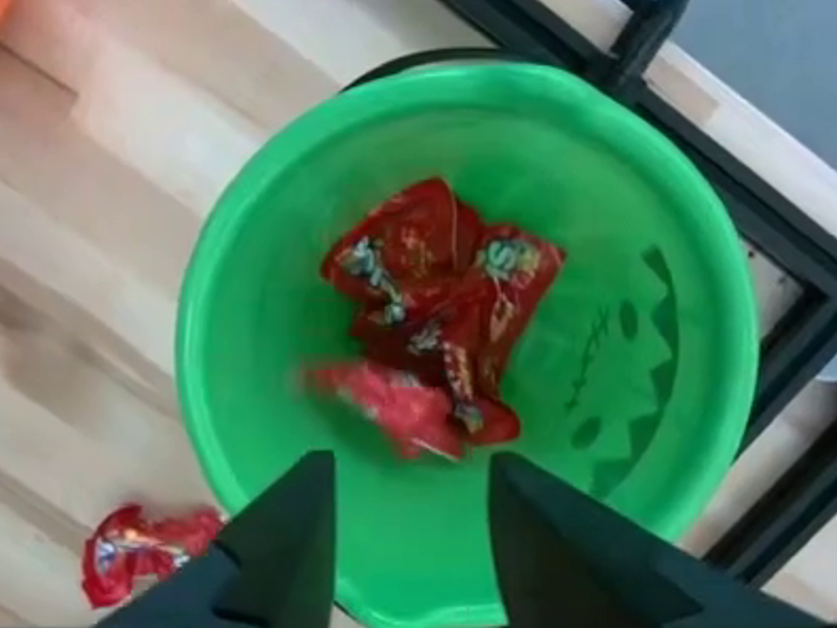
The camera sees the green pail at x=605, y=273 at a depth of 0.265 m.
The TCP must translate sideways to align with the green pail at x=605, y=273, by 0.082 m right.
